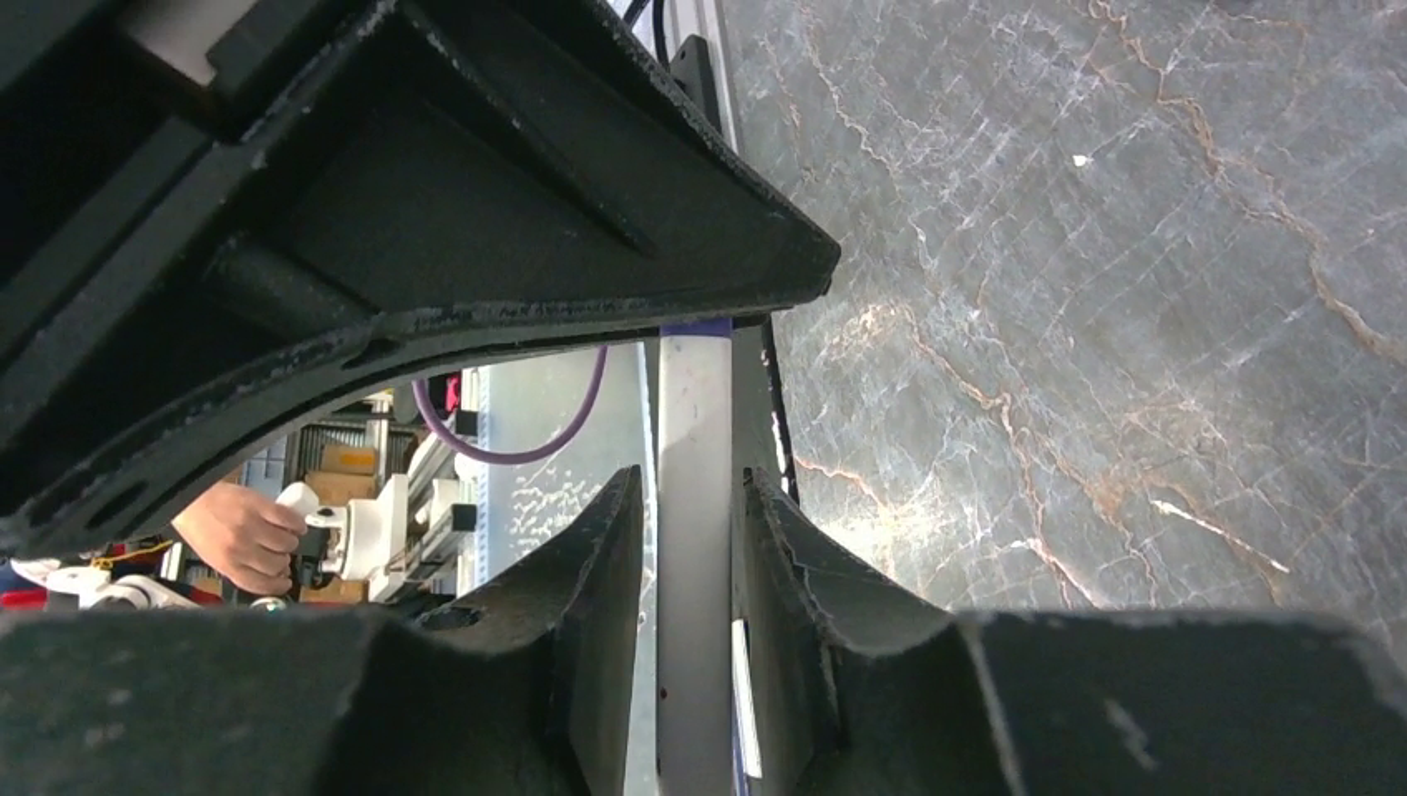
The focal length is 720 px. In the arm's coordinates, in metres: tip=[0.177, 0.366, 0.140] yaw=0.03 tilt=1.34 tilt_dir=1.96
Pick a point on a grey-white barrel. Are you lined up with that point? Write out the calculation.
Grey-white barrel: at (692, 581)
Going straight down, the gripper lands at: (1052, 513)
Error right in the image ≈ 0.019 m (as if seen from straight overhead; perspective puts the point's pixel left of the landing spot)
Error up in the image ≈ -0.021 m
Image right, in the arm's axes = (cos(yaw), sin(yaw)) = (cos(0.03), sin(0.03)) = (1.000, 0.030)
Image up, in the arm's axes = (-sin(yaw), cos(yaw)) = (-0.030, 1.000)
Move = error right × image right + error up × image up = 0.019 × (1.000, 0.030) + (-0.021) × (-0.030, 1.000) = (0.020, -0.020) m
Target = tip + move = (0.177, 0.366) + (0.020, -0.020) = (0.197, 0.346) m
Distance to move = √(0.020² + (-0.020)²) = 0.028 m
Lined up (within 0.02 m)? 0.028 ≥ 0.02, so no
